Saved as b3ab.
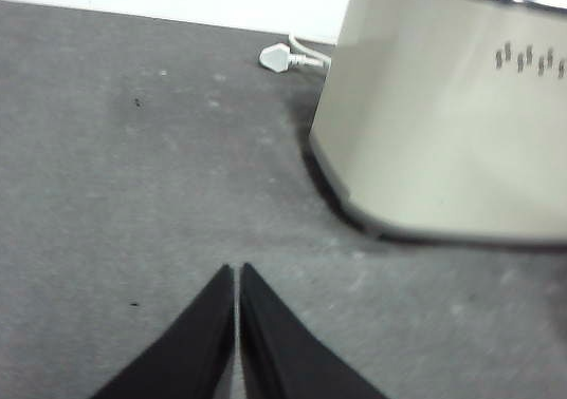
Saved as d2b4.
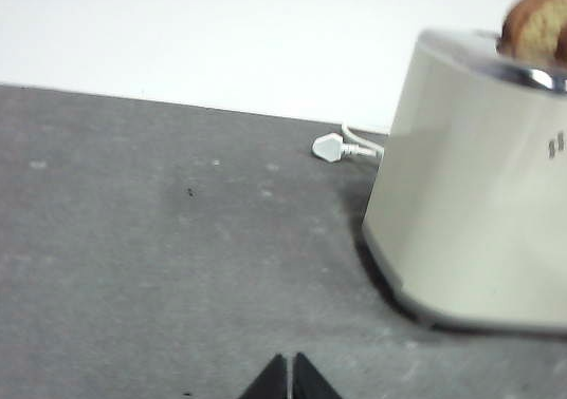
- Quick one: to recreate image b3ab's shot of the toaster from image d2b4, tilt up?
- no
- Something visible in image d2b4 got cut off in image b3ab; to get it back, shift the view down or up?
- up
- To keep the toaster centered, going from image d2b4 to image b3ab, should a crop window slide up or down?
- up
